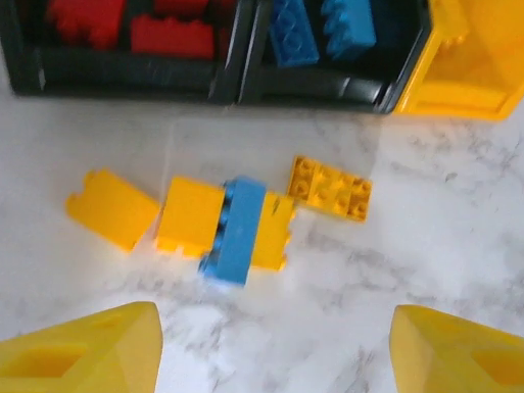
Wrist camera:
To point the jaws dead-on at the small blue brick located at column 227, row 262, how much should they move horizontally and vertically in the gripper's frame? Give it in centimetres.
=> 2.9 centimetres to the left, 7.4 centimetres down
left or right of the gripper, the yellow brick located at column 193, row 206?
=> Left
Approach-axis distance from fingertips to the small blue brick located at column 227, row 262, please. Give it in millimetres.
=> About 116 millimetres
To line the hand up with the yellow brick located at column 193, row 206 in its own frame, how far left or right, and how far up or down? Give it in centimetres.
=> 4.9 centimetres to the left, 4.4 centimetres down
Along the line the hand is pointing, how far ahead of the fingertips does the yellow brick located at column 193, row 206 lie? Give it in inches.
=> About 5.1 inches
